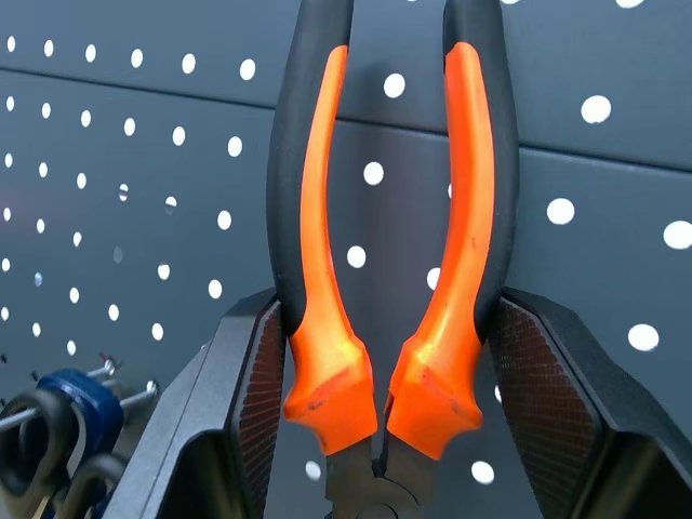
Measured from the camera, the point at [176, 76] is 14.7 cm away.
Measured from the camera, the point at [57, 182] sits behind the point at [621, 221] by 7.4 cm.
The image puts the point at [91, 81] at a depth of 16.5 cm.
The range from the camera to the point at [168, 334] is 15.1 cm.
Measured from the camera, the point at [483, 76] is 8.7 cm away.
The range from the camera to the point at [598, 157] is 10.0 cm.
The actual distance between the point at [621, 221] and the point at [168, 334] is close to 14.2 cm.
